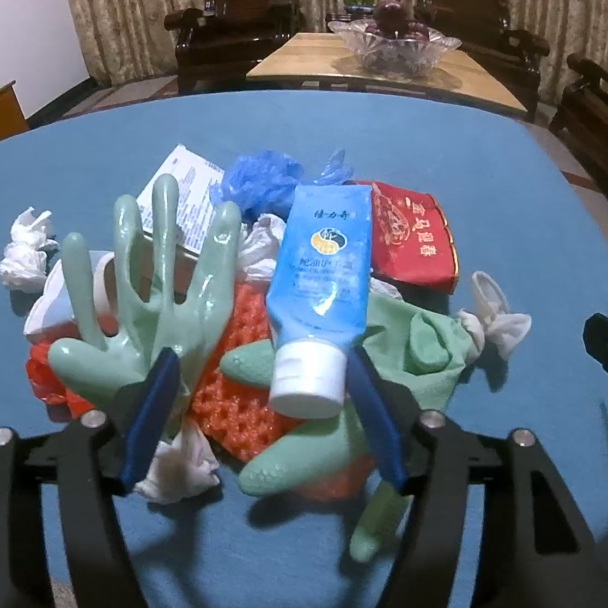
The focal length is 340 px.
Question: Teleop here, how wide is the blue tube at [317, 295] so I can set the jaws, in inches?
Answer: 1.7 inches

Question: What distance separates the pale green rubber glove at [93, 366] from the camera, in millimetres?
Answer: 99 millimetres

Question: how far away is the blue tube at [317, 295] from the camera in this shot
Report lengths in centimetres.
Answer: 14.4 centimetres

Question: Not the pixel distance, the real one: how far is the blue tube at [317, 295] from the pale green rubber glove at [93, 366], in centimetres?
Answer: 9.5 centimetres

